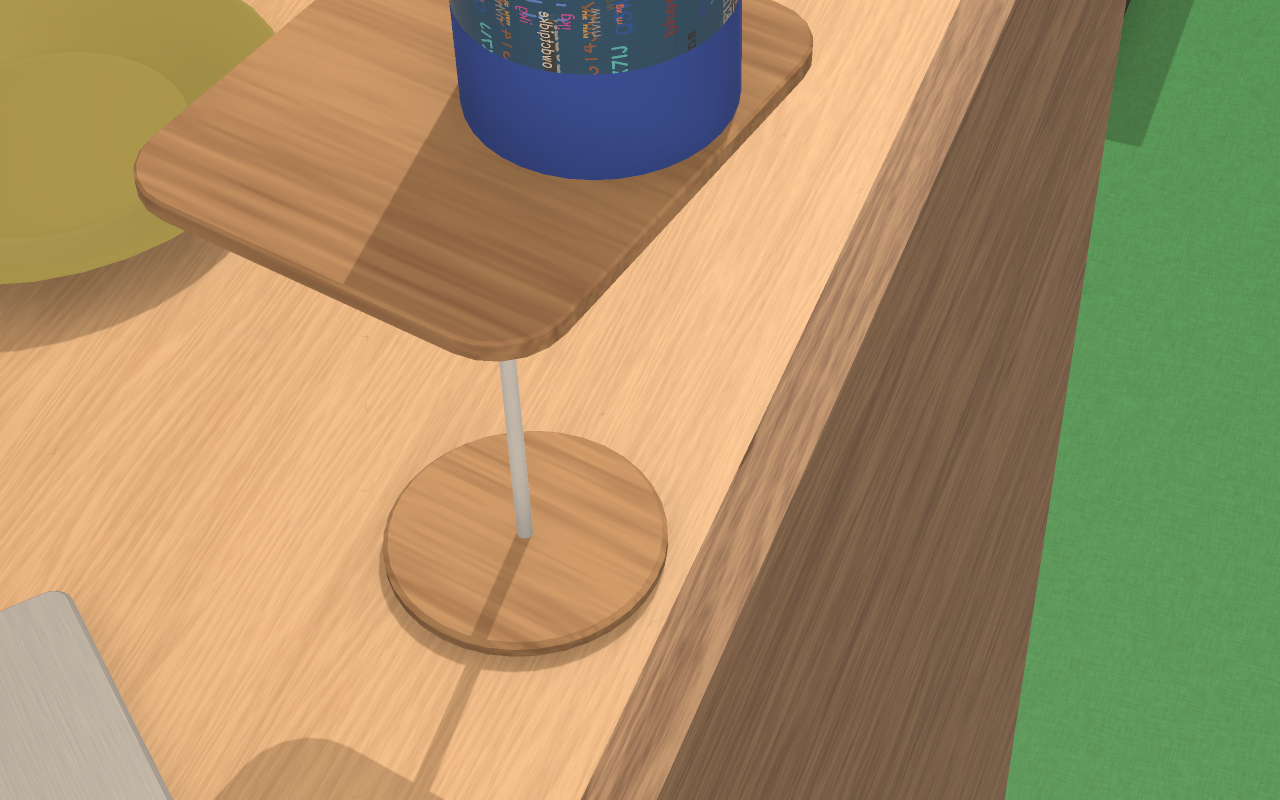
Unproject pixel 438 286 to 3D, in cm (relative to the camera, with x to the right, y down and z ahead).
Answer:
(-5.8, -3.2, 66.0)

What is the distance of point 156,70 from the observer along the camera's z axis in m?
1.076

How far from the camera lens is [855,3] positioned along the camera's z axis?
110.2 centimetres

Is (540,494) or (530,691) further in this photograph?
(540,494)

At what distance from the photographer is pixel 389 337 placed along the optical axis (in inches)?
37.62

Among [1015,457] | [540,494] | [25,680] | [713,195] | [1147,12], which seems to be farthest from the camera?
[1147,12]

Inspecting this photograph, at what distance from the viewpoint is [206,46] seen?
107.4 centimetres

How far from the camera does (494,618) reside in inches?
33.16

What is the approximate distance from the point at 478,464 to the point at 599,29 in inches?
11.11

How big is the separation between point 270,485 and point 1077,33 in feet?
1.468

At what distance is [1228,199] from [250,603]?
1675 mm

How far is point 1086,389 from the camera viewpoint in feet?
7.087

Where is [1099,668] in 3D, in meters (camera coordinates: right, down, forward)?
(0.386, 0.226, 1.938)

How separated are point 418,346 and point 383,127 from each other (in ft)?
0.820

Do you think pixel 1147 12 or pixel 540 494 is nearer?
pixel 540 494

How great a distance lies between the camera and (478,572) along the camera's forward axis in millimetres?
857

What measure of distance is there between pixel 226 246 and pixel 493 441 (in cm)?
23.8

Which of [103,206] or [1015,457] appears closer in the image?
[103,206]

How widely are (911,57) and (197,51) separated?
1.091 feet

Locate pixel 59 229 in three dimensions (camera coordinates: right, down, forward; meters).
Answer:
(-0.252, -0.074, 1.002)

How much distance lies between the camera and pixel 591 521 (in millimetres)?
873

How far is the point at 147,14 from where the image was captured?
109.1cm

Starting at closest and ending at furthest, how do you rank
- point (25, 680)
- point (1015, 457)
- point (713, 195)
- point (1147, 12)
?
point (25, 680) < point (713, 195) < point (1015, 457) < point (1147, 12)
